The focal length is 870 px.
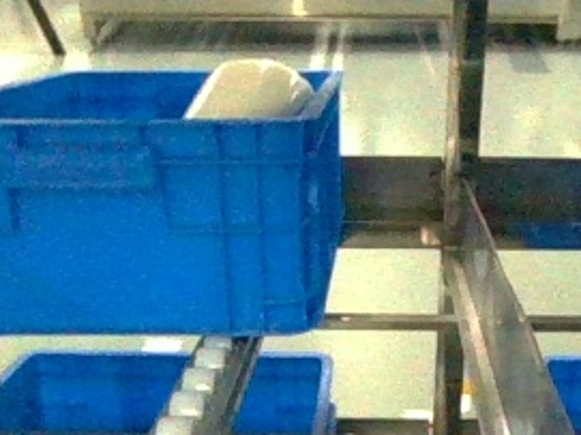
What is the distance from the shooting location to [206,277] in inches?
25.43

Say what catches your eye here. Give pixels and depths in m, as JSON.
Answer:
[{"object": "ribbed blue crate", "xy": [103, 193], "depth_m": 0.631}]

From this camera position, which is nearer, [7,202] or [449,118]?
[7,202]

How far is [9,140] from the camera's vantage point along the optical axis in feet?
2.052

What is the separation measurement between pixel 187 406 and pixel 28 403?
25.97 inches

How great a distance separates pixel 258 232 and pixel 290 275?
0.041m

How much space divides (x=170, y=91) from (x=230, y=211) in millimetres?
417

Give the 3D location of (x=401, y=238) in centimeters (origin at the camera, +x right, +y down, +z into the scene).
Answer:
(13.0, 2.5, 100.0)

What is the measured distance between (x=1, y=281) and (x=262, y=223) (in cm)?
19.4

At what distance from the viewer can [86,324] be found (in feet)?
2.165

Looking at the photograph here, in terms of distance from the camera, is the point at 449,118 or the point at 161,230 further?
the point at 449,118

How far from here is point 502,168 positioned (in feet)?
3.326

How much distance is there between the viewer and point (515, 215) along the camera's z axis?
1018mm

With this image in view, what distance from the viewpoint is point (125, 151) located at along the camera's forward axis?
0.620m

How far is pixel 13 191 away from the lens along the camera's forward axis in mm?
637

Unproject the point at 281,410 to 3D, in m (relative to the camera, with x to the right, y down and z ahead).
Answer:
(-0.009, 0.228, 1.019)

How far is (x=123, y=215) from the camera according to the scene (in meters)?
0.635
